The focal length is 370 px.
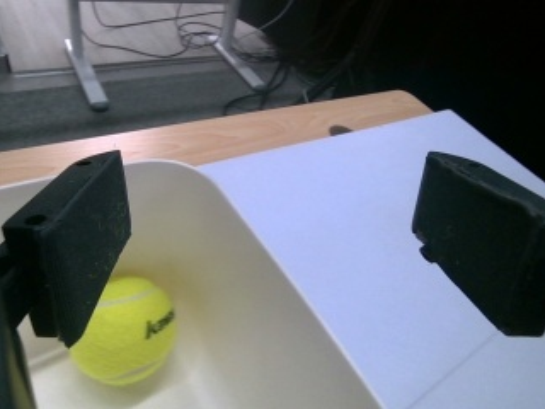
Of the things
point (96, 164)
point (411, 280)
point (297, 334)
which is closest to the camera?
point (96, 164)

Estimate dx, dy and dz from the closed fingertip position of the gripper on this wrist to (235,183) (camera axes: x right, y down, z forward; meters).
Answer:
(-0.039, -0.019, 0.305)

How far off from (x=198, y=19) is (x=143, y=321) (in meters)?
2.470

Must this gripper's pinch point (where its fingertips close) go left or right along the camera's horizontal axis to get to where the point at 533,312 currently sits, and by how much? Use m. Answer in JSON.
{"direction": "right", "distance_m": 0.055}

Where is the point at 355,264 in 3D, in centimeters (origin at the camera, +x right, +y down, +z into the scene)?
(8.3, 6.2, 38.3)

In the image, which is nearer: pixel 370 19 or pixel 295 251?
pixel 295 251

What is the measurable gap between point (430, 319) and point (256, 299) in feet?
0.794

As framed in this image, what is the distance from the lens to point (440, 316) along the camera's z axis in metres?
0.370

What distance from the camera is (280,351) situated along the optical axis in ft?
0.615

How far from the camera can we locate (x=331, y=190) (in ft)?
1.485

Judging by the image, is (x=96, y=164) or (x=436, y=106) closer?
(x=96, y=164)

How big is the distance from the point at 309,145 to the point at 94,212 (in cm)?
43.8

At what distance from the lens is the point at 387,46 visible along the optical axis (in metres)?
1.562

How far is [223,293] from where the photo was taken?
8.57 inches

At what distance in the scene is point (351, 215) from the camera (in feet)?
1.416

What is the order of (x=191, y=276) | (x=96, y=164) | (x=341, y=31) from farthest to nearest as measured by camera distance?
(x=341, y=31) → (x=191, y=276) → (x=96, y=164)

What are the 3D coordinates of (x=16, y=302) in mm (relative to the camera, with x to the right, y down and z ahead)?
(-47, 18, 64)

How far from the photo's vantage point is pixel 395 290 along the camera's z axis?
376 mm

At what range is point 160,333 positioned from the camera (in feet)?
0.721

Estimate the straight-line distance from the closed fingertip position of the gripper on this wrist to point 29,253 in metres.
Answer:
0.062

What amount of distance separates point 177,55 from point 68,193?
2072 mm

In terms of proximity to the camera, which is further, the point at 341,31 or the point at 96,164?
the point at 341,31

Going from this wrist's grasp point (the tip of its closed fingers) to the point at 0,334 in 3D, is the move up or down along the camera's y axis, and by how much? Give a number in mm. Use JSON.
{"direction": "down", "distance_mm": 23}

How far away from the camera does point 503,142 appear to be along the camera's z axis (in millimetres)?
1264

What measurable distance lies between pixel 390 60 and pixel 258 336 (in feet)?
5.289

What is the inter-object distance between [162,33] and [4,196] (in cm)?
217.8

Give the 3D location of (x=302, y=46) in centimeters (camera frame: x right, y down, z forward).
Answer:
(15.3, -82.3, 194.1)
